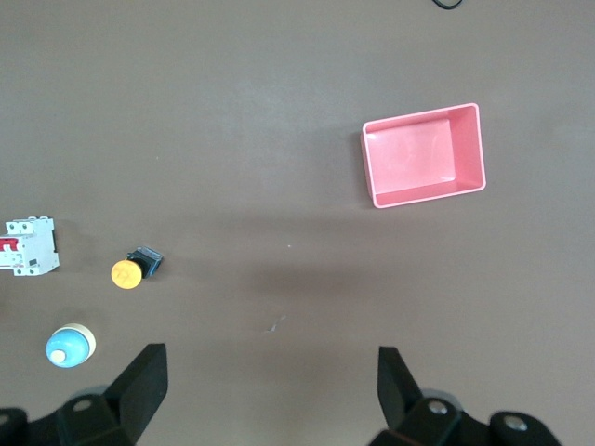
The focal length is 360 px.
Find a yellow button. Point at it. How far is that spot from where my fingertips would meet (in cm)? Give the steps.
Where the fingertips would meet: pixel (276, 355), depth ≈ 16.4 cm
Yellow button: pixel (126, 273), depth ≈ 46.8 cm
Forward = object depth - fingertip depth = 46.8 - 16.4 = 30.4 cm
Right of the fingertips ≈ -21.5 cm
Down from the fingertips ≈ 0.5 cm
Total distance = √(forward² + right² + down²) = √(30.4² + (-21.5)² + 0.5²) = 37.2 cm
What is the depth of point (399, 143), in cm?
51.3
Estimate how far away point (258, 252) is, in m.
0.543
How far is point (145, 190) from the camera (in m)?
0.527
